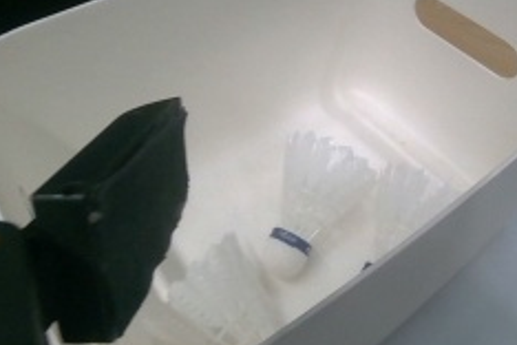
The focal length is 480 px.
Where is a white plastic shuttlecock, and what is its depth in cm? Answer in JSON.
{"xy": [219, 299], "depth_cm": 27.7}
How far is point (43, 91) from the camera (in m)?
0.236
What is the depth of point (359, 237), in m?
0.311
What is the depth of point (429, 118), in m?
0.349
